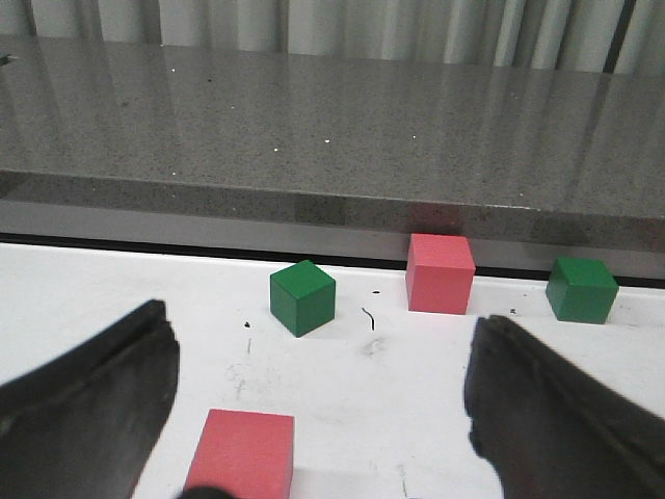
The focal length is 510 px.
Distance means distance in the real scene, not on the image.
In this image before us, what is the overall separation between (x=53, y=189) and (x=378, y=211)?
369 mm

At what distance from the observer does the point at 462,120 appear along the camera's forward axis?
0.778 metres

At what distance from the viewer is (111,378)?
8.1cm

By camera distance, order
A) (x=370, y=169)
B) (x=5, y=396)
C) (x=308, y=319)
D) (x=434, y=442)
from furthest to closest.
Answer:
(x=370, y=169) → (x=308, y=319) → (x=434, y=442) → (x=5, y=396)

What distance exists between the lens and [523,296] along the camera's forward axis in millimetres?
565

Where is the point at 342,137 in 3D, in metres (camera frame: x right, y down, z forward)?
(0.012, -0.122, 0.700)

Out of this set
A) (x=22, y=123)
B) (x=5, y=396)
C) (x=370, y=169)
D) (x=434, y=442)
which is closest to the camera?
(x=5, y=396)

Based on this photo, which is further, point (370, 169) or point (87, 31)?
point (87, 31)

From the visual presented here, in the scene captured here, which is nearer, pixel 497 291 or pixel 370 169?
pixel 497 291

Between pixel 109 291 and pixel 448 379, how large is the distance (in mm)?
360

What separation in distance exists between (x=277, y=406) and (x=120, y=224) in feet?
1.014

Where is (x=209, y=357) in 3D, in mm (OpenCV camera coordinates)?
(-115, 121, 473)

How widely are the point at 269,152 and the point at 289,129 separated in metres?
0.087

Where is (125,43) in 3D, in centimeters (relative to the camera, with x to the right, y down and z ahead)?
(-45.1, -39.8, 111.5)

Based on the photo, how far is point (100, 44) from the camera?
1097mm

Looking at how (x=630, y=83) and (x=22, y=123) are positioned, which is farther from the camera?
(x=630, y=83)

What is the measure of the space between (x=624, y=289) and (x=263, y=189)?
42.4cm

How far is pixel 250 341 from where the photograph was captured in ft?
1.614

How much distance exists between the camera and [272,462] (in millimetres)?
317

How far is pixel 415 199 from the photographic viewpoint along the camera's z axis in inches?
21.86

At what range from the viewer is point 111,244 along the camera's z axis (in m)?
0.621

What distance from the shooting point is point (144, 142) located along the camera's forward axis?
65.6 centimetres

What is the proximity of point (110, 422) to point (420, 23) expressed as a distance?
1.099 meters
